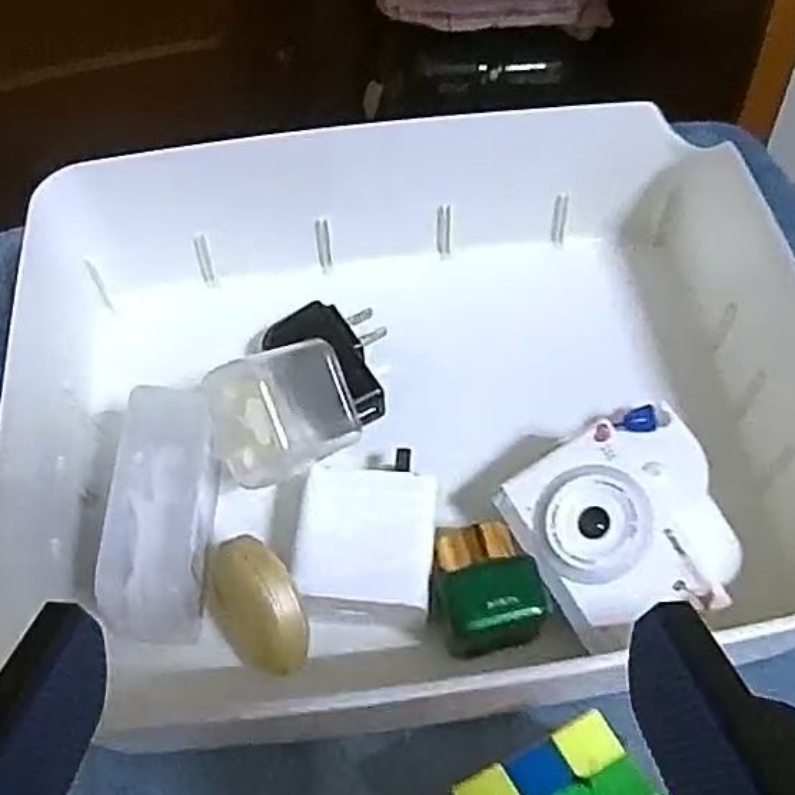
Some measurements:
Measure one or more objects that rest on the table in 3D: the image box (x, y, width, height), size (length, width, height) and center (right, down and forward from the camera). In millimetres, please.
brown oval object: [206, 535, 104, 140], [46, 30, 45], [-49, 80, 311] mm

